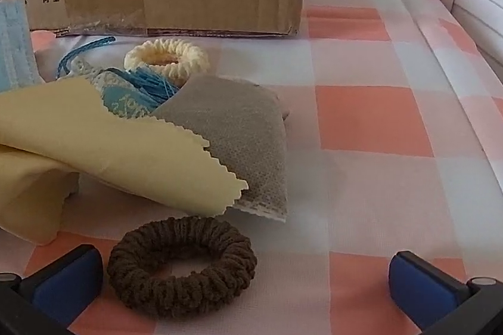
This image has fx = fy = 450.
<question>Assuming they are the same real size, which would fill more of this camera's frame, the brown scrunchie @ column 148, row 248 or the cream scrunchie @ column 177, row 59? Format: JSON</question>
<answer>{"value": "the brown scrunchie"}</answer>
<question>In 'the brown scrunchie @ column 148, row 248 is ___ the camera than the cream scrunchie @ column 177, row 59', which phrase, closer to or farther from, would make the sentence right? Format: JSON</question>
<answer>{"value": "closer to"}</answer>
